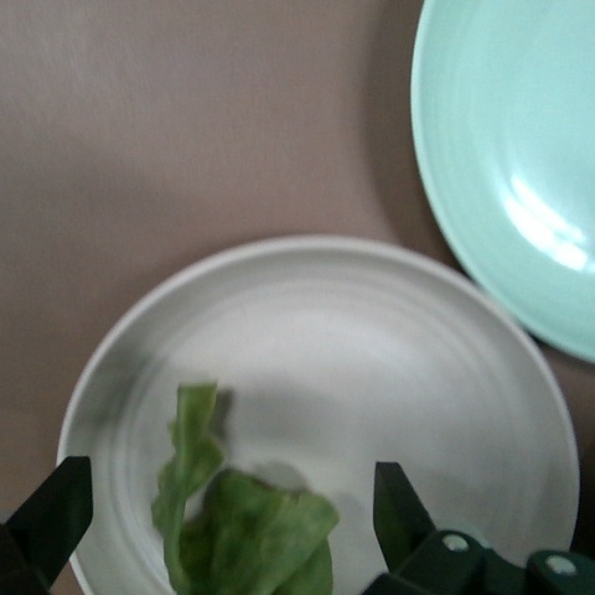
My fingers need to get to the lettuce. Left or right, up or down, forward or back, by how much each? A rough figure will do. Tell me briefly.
Should be 0 inches right, 1 inch down and 1 inch forward.

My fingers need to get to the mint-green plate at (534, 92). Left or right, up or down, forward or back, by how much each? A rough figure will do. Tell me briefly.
Should be 4 inches right, 5 inches up and 1 inch forward.

